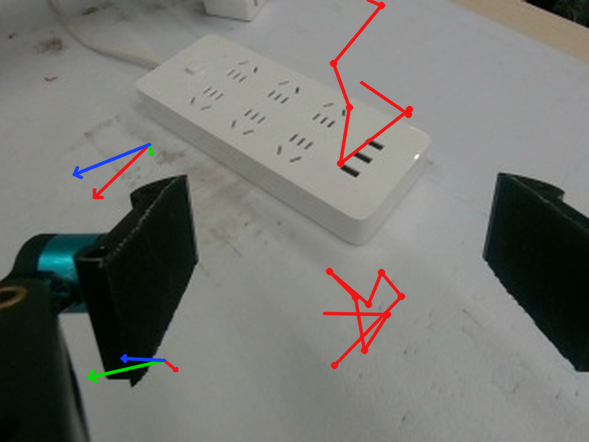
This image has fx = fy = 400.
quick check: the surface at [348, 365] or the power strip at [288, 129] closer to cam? the surface at [348, 365]
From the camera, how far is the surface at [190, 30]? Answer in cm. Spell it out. forty centimetres
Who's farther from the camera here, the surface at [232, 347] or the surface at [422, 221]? the surface at [422, 221]
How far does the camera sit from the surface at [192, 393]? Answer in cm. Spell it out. twenty-one centimetres
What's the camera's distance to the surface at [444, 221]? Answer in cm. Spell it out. twenty-six centimetres
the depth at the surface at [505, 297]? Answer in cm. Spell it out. twenty-three centimetres
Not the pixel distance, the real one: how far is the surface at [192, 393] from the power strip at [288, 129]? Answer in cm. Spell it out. seventeen centimetres
